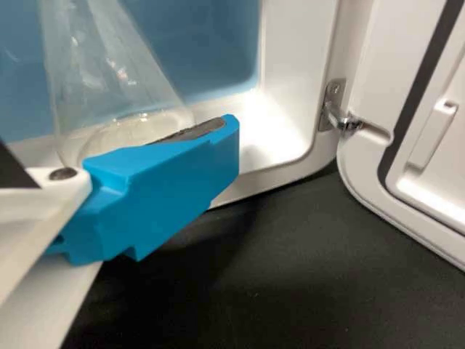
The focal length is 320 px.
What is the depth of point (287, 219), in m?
0.20
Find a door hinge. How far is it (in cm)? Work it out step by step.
Pixel: (333, 116)
Edges: (340, 129), (342, 78)
Size in pixels = √((342 − 340)² + (129 − 78)²) = 51 px
True size ≈ 2.6 cm
Depth = focal length × true size / size in pixels = 320 × 2.6 / 51 = 16.3 cm
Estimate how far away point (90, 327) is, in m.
0.17
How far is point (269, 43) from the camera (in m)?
0.21
